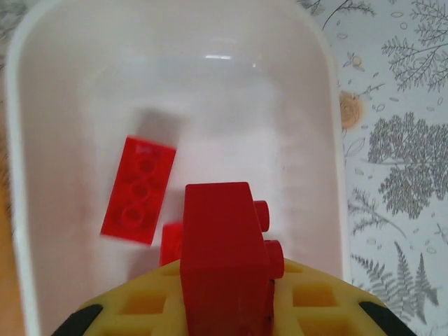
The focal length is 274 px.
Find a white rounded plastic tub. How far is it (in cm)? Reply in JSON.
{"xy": [335, 126], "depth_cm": 15.9}
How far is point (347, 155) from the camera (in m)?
0.224
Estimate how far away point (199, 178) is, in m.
0.199
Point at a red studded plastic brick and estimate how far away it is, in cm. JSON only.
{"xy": [223, 245], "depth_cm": 6.0}
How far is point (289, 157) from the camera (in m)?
0.203
